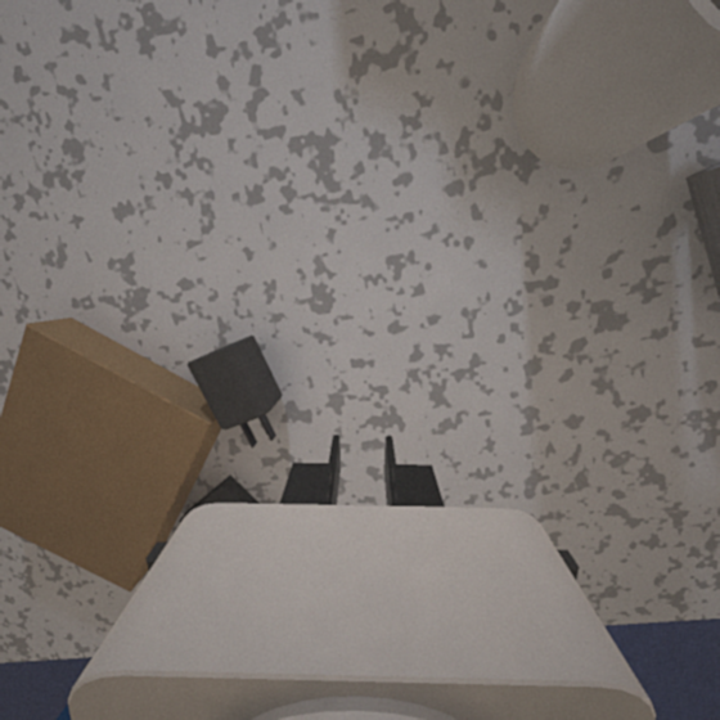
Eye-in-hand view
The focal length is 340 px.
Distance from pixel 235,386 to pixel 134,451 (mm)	81
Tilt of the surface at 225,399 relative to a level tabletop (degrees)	0
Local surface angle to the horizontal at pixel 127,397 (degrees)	0
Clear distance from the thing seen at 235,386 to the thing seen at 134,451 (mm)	4
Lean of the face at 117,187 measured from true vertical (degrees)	90
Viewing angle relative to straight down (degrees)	15
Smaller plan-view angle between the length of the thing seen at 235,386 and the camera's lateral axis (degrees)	67
